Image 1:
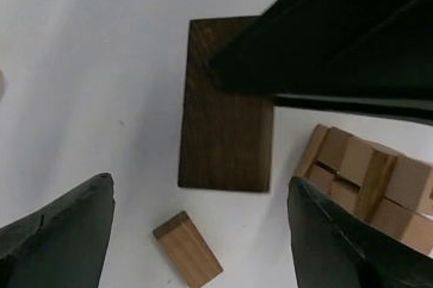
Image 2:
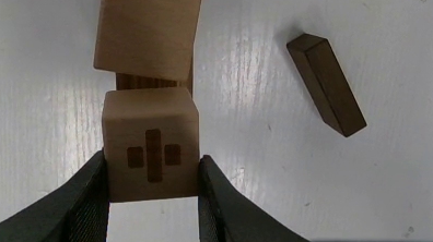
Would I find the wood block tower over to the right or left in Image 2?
Left
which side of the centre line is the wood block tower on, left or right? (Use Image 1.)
Right
